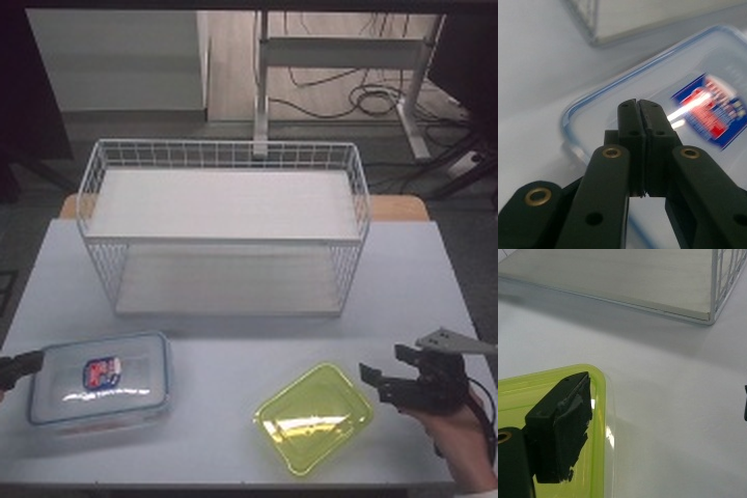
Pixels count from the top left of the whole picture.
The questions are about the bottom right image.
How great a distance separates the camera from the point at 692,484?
148mm

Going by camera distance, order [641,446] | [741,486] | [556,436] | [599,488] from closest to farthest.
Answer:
[556,436] < [599,488] < [741,486] < [641,446]

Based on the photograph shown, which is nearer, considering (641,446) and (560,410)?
(560,410)

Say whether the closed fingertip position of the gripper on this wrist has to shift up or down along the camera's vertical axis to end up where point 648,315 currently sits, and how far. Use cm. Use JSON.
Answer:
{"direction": "up", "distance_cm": 7.3}

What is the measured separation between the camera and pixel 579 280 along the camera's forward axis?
0.314 metres

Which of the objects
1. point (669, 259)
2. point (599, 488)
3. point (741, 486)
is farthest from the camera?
point (669, 259)

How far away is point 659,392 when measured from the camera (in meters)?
0.197

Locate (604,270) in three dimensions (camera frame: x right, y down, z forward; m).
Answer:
(-0.024, -0.141, 0.313)

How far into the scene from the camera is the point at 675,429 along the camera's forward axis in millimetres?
174

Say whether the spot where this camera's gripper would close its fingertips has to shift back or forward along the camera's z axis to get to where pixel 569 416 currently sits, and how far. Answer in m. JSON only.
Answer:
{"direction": "back", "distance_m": 0.032}

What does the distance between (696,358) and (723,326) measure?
49 millimetres

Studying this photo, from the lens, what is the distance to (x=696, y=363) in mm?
203

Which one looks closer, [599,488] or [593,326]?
[599,488]

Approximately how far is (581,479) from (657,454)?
5.9 centimetres

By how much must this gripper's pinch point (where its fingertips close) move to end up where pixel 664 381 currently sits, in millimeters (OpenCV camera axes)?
(16, 1, 91)

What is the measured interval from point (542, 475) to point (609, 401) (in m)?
0.134

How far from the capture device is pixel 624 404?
0.657 feet

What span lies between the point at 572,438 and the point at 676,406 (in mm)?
122

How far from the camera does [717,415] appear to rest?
17.0cm

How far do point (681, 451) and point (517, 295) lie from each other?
1.094 feet

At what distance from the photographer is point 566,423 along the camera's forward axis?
77 millimetres

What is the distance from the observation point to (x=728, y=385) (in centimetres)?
18.2

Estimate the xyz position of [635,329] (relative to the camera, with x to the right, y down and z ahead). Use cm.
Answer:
(1.5, -4.9, 25.1)

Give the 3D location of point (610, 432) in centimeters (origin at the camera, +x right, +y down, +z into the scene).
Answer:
(-0.9, 4.9, 18.8)

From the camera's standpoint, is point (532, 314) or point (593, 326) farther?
point (532, 314)

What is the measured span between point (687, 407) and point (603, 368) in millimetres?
93

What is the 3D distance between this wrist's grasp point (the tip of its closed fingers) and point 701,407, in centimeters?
8.2
